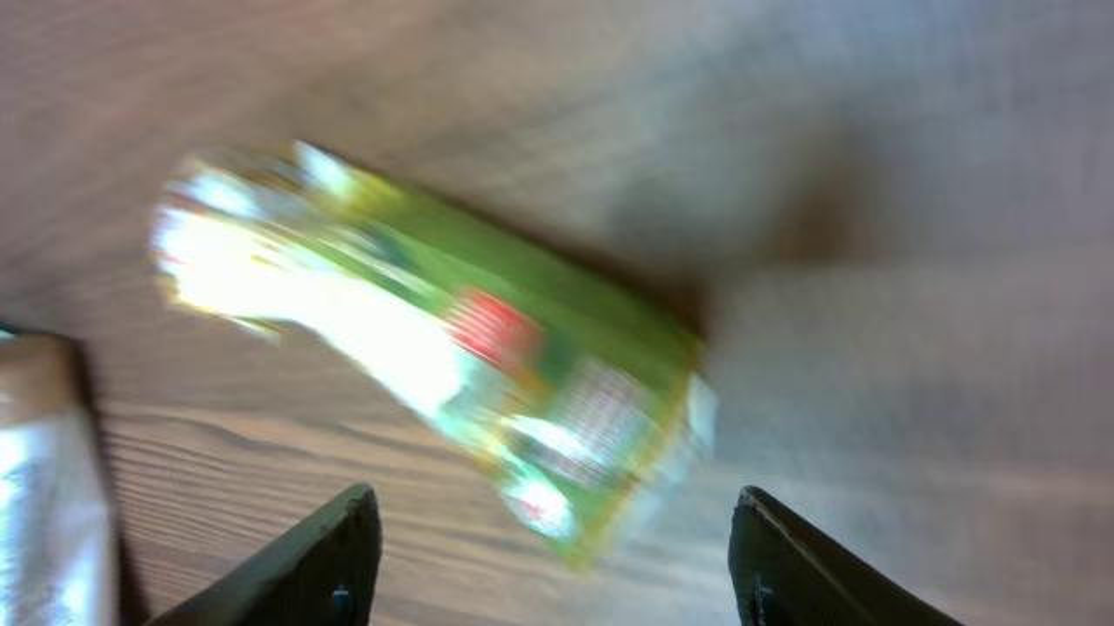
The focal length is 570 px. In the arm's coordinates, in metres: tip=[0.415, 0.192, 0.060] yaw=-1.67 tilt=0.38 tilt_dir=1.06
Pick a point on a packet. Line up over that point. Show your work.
Packet: pixel (531, 359)
Where the gripper would land: (619, 402)
Gap right in the picture ~ -0.022 m
Gap up in the picture ~ 0.009 m
Picture right, in the arm's axes = (cos(yaw), sin(yaw)) = (cos(-1.67), sin(-1.67)) = (-0.099, -0.995)
Picture up, in the arm's axes = (-sin(yaw), cos(yaw)) = (0.995, -0.099)
Move = gap right * picture right + gap up * picture up = -0.022 * (-0.099, -0.995) + 0.009 * (0.995, -0.099) = (0.011, 0.021) m
Target = tip + move = (0.415, 0.192) + (0.011, 0.021) = (0.426, 0.213) m
Length of the move = sqrt(0.011**2 + 0.021**2) = 0.024 m
Already lined up (within 0.02 m)? 0.024 >= 0.02, so no
